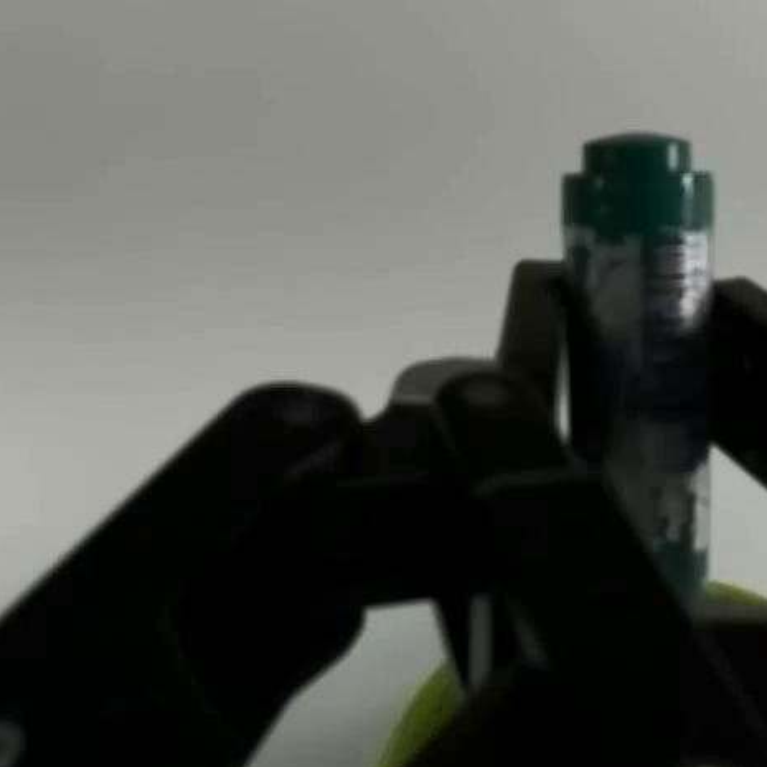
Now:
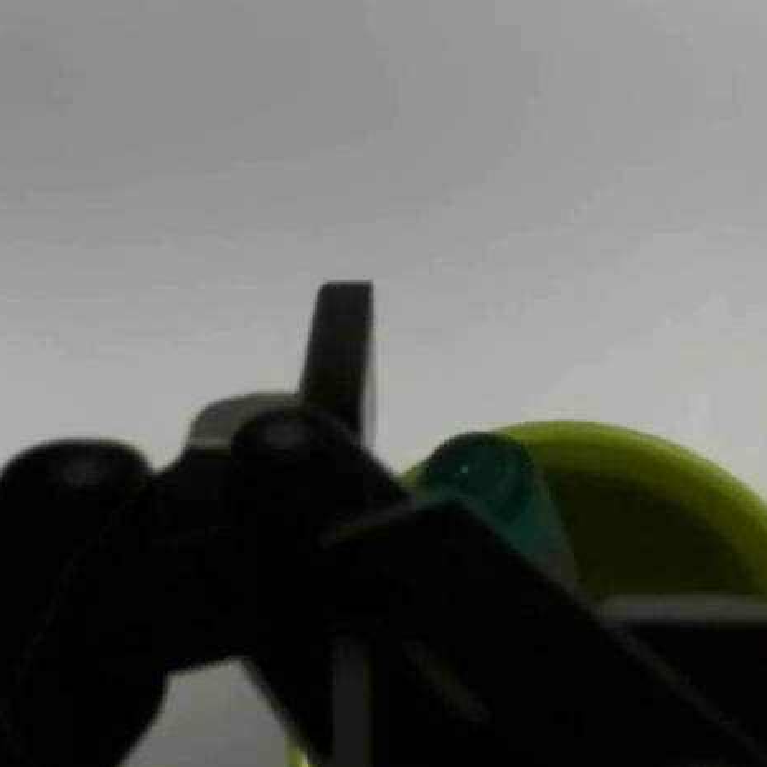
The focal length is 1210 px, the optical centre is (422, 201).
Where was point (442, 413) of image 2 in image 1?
hidden
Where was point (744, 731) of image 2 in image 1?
on the gripper
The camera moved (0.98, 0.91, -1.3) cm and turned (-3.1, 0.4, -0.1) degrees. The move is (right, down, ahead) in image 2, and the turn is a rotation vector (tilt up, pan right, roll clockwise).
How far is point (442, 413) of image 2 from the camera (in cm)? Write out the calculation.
Same point in image 1: hidden, so can't triangulate
Depth ≈ 28.8 cm
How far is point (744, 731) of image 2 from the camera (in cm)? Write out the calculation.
Same point in image 1: it moves with the camera, so can't triangulate
Depth ≈ 7.7 cm
